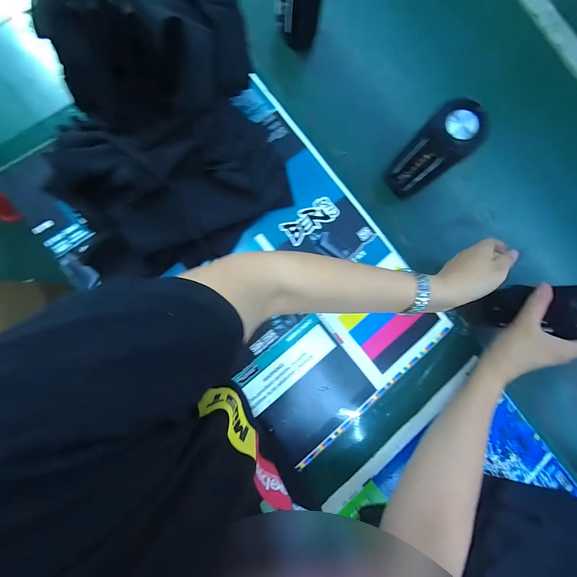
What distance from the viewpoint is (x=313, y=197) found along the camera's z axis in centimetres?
41.3

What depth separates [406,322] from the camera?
0.412 m

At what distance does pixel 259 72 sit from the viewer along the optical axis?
41.4cm

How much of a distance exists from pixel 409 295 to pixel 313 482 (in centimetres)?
28.2

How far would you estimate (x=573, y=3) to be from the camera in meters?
0.736

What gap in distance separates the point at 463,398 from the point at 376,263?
21.6 cm

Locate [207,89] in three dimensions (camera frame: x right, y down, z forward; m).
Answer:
(-0.089, -0.216, 0.301)

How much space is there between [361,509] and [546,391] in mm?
503

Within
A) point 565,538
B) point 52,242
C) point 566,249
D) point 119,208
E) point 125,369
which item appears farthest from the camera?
point 566,249

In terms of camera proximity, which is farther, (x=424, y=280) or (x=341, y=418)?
(x=341, y=418)

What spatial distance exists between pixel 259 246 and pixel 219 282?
0.158 m

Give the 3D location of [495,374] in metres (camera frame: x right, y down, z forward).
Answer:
(0.270, 0.111, 0.360)

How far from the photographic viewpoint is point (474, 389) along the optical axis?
365mm

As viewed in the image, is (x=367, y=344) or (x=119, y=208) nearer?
(x=119, y=208)

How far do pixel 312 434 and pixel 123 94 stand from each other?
0.448 meters

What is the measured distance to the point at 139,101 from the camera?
27.0 cm

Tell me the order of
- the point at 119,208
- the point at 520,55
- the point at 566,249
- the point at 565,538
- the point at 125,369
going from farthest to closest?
the point at 566,249, the point at 520,55, the point at 565,538, the point at 119,208, the point at 125,369

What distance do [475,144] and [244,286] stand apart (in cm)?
31.3

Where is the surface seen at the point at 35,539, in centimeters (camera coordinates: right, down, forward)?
(-7.5, 7.4, 8.2)

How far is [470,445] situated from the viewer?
34.1 centimetres

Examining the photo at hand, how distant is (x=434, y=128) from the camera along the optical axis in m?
0.317

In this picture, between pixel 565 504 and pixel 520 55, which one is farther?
pixel 520 55

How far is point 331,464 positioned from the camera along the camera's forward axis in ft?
1.252
